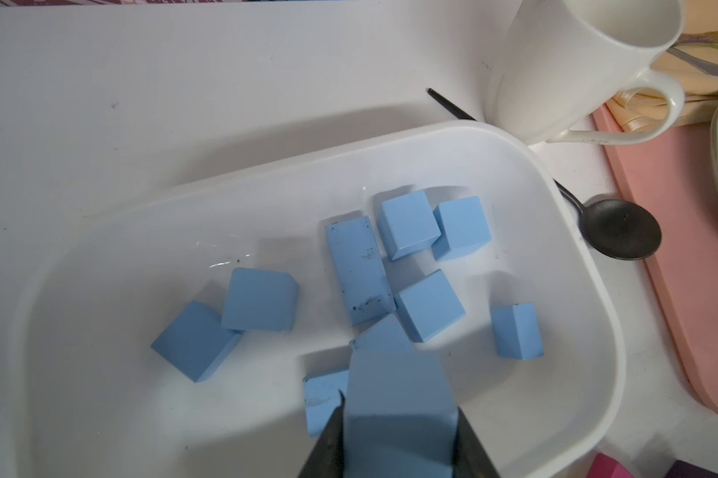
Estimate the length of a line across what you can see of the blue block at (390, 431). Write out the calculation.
Physical size ≈ 3.0 cm
Edges: (343, 431), (455, 433)
Size in the image = √((455 - 343)² + (433 - 431)²) = 112 px
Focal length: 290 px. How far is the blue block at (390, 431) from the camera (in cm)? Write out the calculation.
Depth = focal length × physical size / size in the image = 290 × 3.0 / 112 = 7.8 cm
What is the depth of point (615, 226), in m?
0.226
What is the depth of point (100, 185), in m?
0.184
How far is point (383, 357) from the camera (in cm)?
10.3
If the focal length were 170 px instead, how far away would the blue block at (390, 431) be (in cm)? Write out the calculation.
Depth = focal length × physical size / size in the image = 170 × 3.0 / 112 = 4.6 cm
